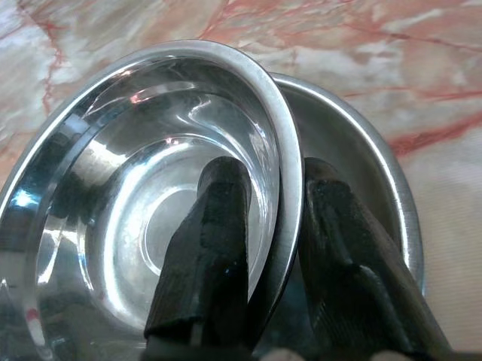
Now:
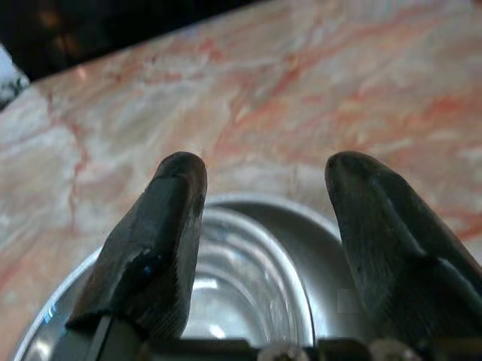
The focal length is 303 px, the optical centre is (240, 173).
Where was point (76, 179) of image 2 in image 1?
[50, 79]
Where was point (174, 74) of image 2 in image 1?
out of view
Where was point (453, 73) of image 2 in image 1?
out of view
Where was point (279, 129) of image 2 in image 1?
[279, 10]
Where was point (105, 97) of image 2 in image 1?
out of view
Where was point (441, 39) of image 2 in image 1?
out of view
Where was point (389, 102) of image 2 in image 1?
out of view
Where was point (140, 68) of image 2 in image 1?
out of view
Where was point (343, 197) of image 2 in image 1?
on the gripper
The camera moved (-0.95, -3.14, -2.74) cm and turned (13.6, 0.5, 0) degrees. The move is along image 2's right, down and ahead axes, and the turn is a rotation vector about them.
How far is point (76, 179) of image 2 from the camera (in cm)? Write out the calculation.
Same point in image 1: (50, 79)
Lens distortion: small
Without the rotation = (50, 79) rotated by (-13.6, -0.5, 0) degrees = (55, 153)
Disparity in y = 153 − 179 = -26 px
Pixels from centre = 153 − 173 = -20 px
Depth = (focal length × move down − pixels from centre × move ahead) / disparity = (303 × (-3.14) − (-20) × (-2.74)) / (-26) = (-951.42 − 54.8) / (-26) = -1006.22 / (-26) = 38.7 cm
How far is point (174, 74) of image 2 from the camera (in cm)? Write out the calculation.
Same point in image 1: out of view, so can't triangulate
Depth ≈ 56.3 cm
